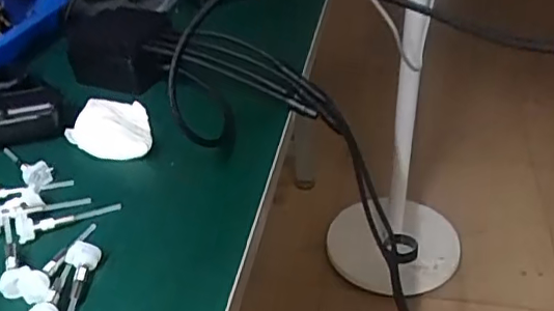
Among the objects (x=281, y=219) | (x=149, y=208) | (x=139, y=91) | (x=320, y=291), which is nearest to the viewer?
(x=149, y=208)

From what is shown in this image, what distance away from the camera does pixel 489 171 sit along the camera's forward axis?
1.096m

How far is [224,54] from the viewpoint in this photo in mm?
474

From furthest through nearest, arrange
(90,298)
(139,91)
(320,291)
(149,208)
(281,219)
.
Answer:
(281,219)
(320,291)
(139,91)
(149,208)
(90,298)

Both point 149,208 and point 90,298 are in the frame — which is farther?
point 149,208

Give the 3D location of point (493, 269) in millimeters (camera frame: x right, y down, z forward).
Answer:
(436, 229, 1164)

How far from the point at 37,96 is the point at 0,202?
0.367ft

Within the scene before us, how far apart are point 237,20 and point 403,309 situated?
35.1 cm

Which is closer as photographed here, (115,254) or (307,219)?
(115,254)

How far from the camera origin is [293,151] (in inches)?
46.54

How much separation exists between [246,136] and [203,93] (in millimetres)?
59

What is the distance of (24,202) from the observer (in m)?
0.382

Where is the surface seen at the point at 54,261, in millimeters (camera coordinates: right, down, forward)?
(-130, 62, 339)

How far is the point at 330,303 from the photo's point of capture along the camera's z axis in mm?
1087

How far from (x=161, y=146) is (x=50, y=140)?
8.4 centimetres

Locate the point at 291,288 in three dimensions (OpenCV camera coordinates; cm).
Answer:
(2.6, 24.9, 108.0)

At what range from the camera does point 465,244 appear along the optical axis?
45.17 inches

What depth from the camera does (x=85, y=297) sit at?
32.7 centimetres

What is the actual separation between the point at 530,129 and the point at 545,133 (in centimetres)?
4.6

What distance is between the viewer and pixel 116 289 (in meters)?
0.336

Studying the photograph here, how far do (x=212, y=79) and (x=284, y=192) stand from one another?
834mm

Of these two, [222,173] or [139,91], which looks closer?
[222,173]

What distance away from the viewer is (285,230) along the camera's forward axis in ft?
4.519
